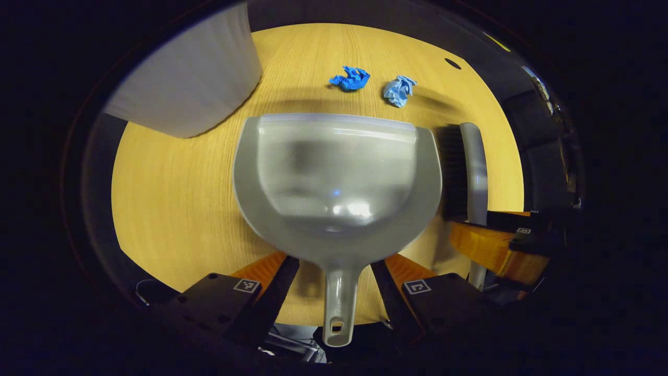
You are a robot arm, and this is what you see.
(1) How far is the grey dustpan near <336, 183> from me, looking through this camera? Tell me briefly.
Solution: The camera is 15.1 centimeters from the grey dustpan near <336, 183>.
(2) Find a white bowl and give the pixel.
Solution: I'd need a view that shows the white bowl, and this one doesn't.
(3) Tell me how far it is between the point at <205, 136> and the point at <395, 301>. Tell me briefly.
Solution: Best guess: 27.2 centimeters.
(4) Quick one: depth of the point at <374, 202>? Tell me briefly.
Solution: About 15.0 centimeters.
